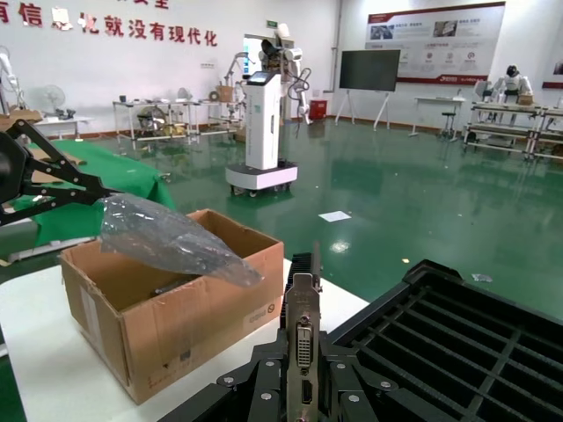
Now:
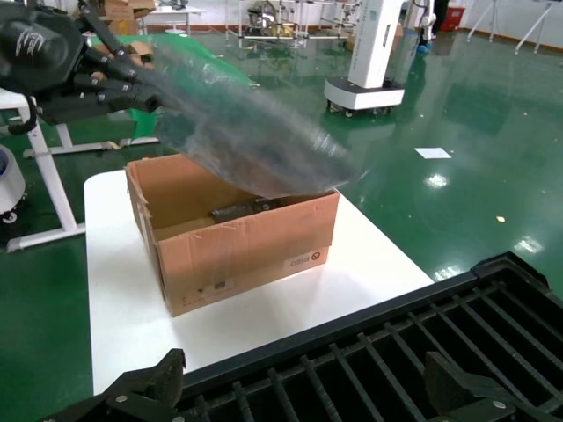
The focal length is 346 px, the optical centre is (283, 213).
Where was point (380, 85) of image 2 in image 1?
[276, 166]
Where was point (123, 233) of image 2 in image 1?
[55, 333]
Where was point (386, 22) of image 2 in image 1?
[270, 113]
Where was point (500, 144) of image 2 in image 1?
[384, 201]
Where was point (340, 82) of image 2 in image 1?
[239, 167]
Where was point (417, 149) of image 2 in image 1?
[321, 215]
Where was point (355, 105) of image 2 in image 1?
[258, 186]
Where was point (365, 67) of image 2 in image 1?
[260, 151]
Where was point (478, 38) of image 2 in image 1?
[343, 121]
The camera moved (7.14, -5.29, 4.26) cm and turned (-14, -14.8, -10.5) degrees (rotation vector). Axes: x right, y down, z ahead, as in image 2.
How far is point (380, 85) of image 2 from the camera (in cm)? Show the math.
Same point in image 1: (276, 166)
Lens distortion: small
With the camera's turn undone = (276, 166) rotated by (14, 14.8, 10.5) degrees = (388, 80)
Shift in x = 388 - 380 = 8 px, too small to triangulate
Depth by eye ≈ 323.5 cm
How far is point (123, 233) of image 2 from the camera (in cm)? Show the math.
Same point in image 1: (55, 333)
Lens distortion: small
With the camera's turn undone = (55, 333) rotated by (14, 14.8, 10.5) degrees = (165, 207)
Shift in x = 165 - 123 = 42 px
Pixels from centre = 165 - 283 = -118 px
Depth = (focal length × move right - pixels from centre × move ahead) / shift = (346 × 7.14 - (-118) × 4.26) / 42 = (2470.44 - (-502.68)) / 42 = 2973.12 / 42 = 70.8 cm
